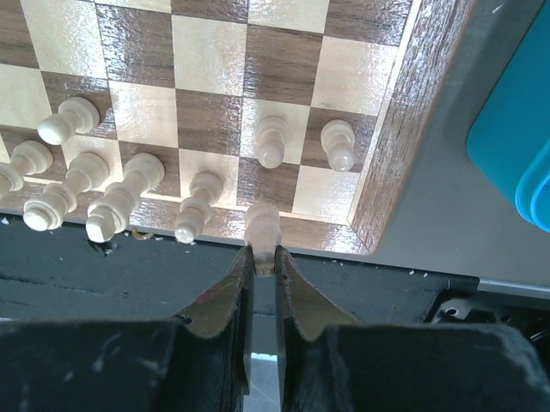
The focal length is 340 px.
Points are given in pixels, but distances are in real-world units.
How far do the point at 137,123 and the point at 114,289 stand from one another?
15.7 cm

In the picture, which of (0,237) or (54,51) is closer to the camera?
(54,51)

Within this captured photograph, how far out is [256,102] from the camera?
0.151m

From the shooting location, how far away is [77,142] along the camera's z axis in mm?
169

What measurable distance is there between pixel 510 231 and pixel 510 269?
0.117 feet

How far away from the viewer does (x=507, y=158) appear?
0.145m

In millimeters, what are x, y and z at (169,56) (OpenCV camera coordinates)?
(-45, -65, 142)

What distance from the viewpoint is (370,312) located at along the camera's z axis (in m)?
0.260

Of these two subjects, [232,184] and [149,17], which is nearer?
[149,17]

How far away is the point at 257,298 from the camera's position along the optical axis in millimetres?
90

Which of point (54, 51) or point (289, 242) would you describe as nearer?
point (54, 51)

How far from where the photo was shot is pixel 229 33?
0.136 m

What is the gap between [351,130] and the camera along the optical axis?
150 mm

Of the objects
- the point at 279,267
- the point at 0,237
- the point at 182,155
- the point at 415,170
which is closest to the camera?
the point at 279,267

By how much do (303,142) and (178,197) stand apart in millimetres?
76

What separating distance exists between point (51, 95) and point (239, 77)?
0.090 meters

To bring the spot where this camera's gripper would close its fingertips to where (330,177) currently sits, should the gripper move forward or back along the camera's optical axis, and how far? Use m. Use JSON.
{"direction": "forward", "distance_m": 0.022}

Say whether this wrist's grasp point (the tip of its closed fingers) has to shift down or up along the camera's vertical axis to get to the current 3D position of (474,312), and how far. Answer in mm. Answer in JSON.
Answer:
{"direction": "down", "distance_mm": 57}

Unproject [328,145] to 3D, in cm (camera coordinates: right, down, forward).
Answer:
(2.4, -2.8, 14.8)

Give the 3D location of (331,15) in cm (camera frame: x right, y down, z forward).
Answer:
(2.2, -7.5, 13.0)

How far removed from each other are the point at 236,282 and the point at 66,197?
0.322ft

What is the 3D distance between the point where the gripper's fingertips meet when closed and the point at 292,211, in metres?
0.043

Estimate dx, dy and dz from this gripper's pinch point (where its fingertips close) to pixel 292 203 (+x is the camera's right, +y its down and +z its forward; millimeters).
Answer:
(13, -23, 33)

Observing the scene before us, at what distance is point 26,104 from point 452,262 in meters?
0.266

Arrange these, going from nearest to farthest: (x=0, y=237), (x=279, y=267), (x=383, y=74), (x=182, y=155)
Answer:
(x=279, y=267), (x=383, y=74), (x=182, y=155), (x=0, y=237)

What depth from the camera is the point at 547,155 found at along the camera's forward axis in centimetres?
12.7

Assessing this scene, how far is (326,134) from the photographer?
15.1 cm
